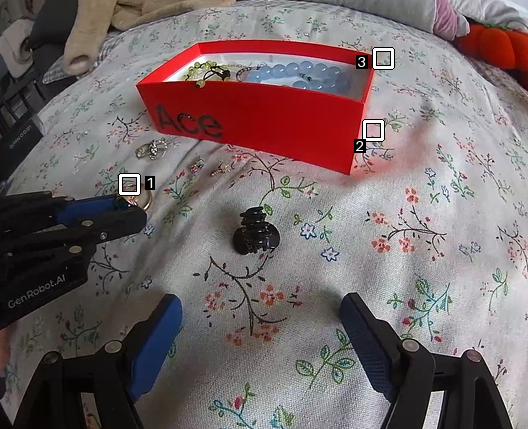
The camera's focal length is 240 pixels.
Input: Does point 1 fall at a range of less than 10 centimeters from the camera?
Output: No.
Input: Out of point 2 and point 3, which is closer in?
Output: point 2
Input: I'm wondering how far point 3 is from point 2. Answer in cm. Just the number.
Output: 22.3
